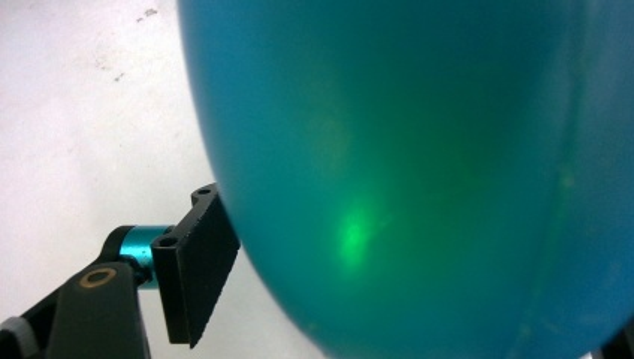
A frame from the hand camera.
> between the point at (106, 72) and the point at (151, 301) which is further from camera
The point at (106, 72).
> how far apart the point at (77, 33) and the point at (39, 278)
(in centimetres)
~17.2 cm.
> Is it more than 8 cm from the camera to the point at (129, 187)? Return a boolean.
True
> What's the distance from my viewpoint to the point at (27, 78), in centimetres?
~21.9 cm.
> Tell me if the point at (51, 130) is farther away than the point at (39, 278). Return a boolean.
True
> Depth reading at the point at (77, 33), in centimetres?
~23.3 cm.
